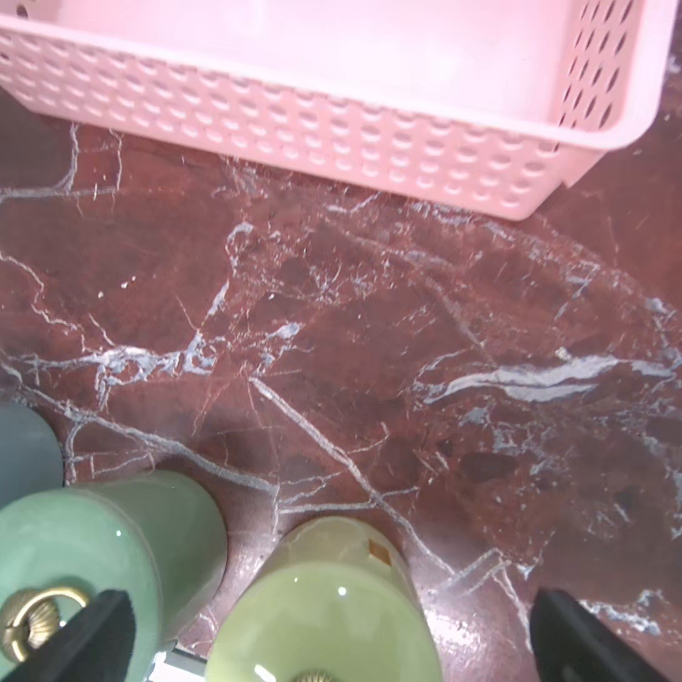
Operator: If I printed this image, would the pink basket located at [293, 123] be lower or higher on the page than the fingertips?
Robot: Higher.
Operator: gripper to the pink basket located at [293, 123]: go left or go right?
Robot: Left.
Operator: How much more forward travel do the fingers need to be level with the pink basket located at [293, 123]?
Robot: 0.164m.
